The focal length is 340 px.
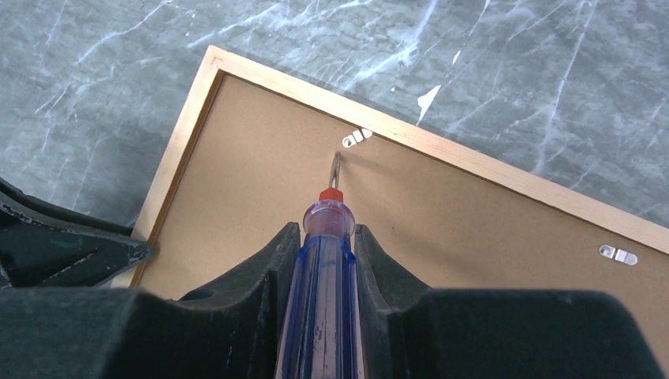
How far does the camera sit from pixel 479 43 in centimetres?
25.0

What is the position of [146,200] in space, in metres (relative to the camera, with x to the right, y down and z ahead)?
(-0.147, 0.009, 0.258)

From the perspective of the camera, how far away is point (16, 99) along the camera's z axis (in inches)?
11.70

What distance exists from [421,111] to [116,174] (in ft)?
0.832

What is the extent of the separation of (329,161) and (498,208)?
0.409 feet

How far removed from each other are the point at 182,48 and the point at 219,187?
0.121m

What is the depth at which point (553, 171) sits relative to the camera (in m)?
0.242

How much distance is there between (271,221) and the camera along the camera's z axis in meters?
0.255

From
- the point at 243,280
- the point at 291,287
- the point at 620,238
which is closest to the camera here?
the point at 243,280

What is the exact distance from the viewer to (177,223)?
0.867ft

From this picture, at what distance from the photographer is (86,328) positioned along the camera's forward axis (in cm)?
3.2

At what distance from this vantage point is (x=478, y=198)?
24.1 cm

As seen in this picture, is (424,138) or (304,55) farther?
(304,55)

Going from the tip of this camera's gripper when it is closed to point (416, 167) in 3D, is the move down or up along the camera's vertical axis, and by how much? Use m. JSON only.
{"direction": "up", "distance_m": 0.033}

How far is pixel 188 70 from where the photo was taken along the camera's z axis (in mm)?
278

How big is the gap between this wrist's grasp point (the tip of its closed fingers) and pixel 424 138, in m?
0.115

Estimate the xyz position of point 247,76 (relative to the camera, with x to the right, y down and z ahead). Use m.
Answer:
(-0.068, -0.081, 0.247)

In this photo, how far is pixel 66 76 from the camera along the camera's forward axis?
29.1 cm

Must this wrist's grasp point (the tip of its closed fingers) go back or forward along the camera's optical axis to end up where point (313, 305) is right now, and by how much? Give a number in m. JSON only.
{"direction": "back", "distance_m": 0.046}

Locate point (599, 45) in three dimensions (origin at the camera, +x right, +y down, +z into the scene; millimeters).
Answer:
(184, -101, 240)

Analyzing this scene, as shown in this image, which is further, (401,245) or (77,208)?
(77,208)

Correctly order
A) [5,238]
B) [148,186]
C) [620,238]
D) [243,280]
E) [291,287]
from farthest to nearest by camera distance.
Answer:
1. [148,186]
2. [620,238]
3. [5,238]
4. [291,287]
5. [243,280]

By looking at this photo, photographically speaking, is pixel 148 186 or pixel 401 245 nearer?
pixel 401 245

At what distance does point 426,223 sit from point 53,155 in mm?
317

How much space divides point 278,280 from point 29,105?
0.342 meters

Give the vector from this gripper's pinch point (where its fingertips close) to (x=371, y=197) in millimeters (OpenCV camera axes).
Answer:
(28, -12, 98)

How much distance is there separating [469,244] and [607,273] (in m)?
0.093
